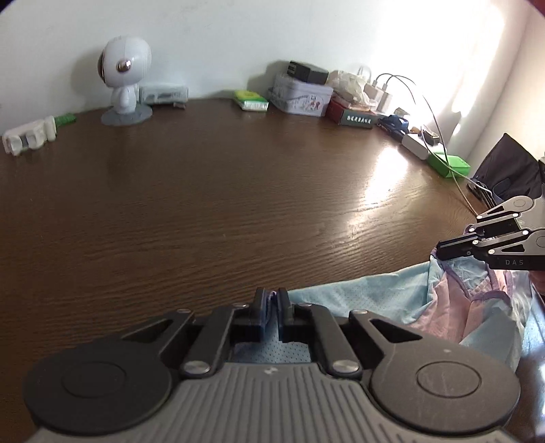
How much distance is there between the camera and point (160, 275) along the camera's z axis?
166 mm

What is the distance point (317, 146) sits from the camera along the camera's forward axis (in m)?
0.36

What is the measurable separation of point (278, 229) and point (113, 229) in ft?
0.47

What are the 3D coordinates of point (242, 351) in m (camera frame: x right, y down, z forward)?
(-0.017, 0.070, 0.137)

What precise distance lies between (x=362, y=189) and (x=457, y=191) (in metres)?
0.28

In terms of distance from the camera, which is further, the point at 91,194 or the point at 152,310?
the point at 91,194

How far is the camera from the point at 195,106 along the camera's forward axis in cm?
37.7

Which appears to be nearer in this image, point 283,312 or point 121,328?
point 283,312

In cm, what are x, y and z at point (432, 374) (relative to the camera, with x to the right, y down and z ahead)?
(4.3, 3.8, 5.1)

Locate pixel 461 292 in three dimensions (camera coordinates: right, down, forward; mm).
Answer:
(206, 66, 217)

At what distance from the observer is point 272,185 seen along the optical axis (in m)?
0.27

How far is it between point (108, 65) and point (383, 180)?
1.366ft

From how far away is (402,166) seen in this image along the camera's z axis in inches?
15.85

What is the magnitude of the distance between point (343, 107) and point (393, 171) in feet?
0.57

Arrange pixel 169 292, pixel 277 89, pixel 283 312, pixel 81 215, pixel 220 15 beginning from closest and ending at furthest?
1. pixel 283 312
2. pixel 169 292
3. pixel 81 215
4. pixel 220 15
5. pixel 277 89

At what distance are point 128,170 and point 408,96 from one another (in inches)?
29.45

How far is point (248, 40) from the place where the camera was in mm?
368

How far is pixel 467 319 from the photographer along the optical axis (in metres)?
0.19

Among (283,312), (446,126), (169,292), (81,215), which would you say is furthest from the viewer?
(446,126)

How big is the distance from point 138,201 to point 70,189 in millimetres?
85

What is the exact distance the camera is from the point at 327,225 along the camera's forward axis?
0.795ft

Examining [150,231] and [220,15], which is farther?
[220,15]

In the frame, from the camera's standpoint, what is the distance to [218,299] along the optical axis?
0.17 metres
